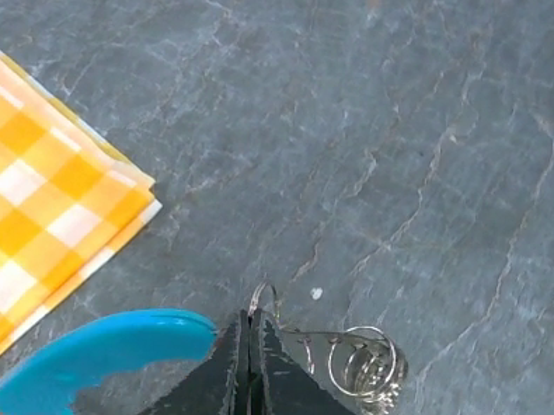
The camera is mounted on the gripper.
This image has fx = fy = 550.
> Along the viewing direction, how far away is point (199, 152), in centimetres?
36.8 cm or so.
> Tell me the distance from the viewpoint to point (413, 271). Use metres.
Close to 0.342 m.
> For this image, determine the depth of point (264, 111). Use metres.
It's roughly 0.391 m from the lens.
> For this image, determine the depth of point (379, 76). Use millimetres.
Its depth is about 419 mm.
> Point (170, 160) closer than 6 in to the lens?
Nope.
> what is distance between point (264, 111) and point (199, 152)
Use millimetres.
The distance is about 57 mm.
